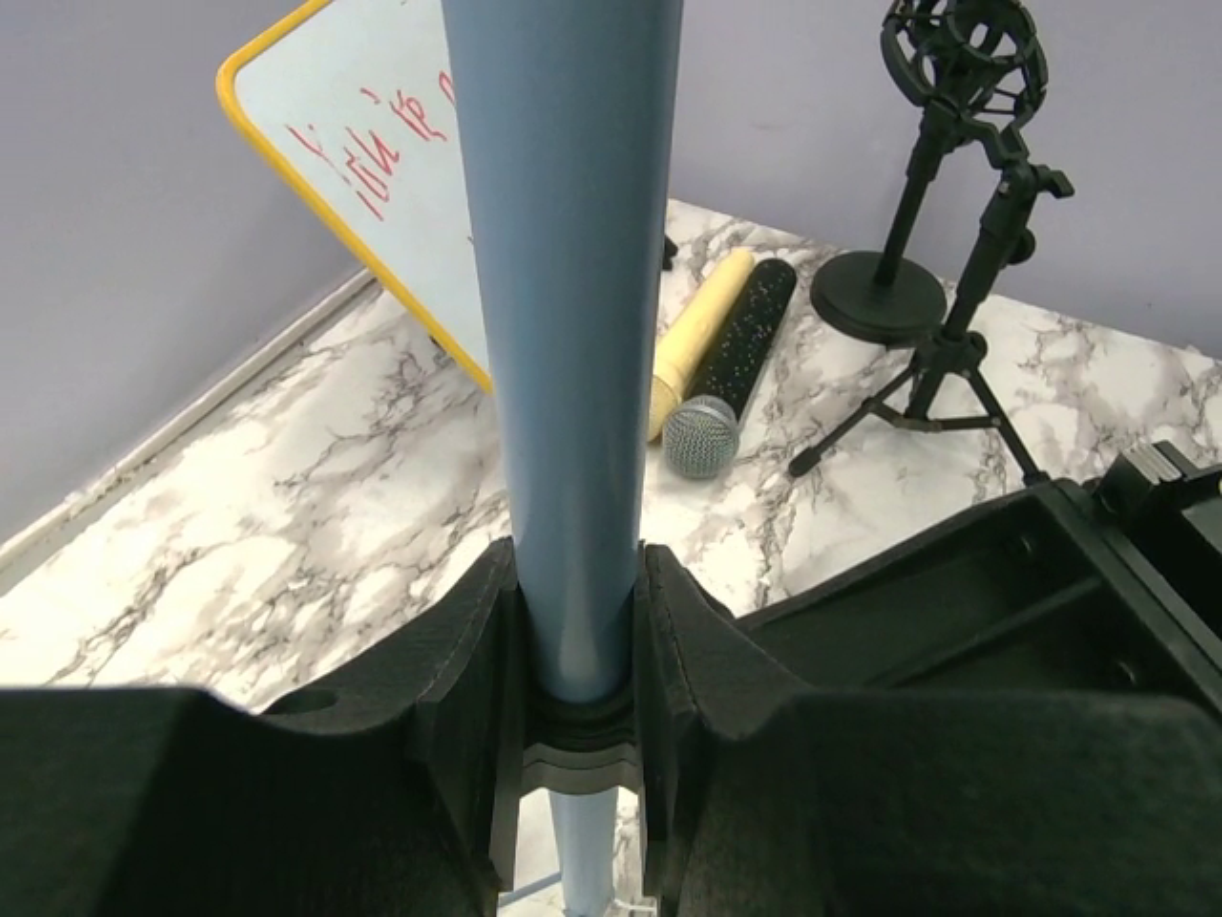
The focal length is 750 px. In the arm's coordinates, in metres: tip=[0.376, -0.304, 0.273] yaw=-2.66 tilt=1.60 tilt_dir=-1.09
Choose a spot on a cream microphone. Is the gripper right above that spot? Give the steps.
Cream microphone: pixel (684, 342)
Spot straight below the gripper: (586, 885)
Offset right in the picture ≈ 0.062 m
Offset up in the picture ≈ 0.340 m
Picture right, in the arm's axes = (cos(yaw), sin(yaw)) = (cos(-2.66), sin(-2.66)) = (-0.886, -0.463)
Picture up, in the arm's axes = (-sin(yaw), cos(yaw)) = (0.463, -0.886)
Move = offset right × picture right + offset up × picture up = 0.062 × (-0.886, -0.463) + 0.340 × (0.463, -0.886) = (0.102, -0.330) m
Target = tip + move = (0.376, -0.304) + (0.102, -0.330) = (0.478, -0.634) m
Distance to move = √(0.102² + (-0.330)²) = 0.345 m
Lined up (within 0.02 m)? 0.345 ≥ 0.02, so no
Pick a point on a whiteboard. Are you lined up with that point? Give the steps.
Whiteboard: pixel (340, 94)
Spot straight below the gripper: (586, 885)
Offset right in the picture ≈ -0.139 m
Offset up in the picture ≈ 0.328 m
Picture right, in the arm's axes = (cos(yaw), sin(yaw)) = (cos(-2.66), sin(-2.66)) = (-0.886, -0.463)
Picture up, in the arm's axes = (-sin(yaw), cos(yaw)) = (0.463, -0.886)
Move = offset right × picture right + offset up × picture up = -0.139 × (-0.886, -0.463) + 0.328 × (0.463, -0.886) = (0.275, -0.226) m
Target = tip + move = (0.376, -0.304) + (0.275, -0.226) = (0.651, -0.530) m
Distance to move = √(0.275² + (-0.226)²) = 0.356 m
Lined up (within 0.02 m)? 0.356 ≥ 0.02, so no
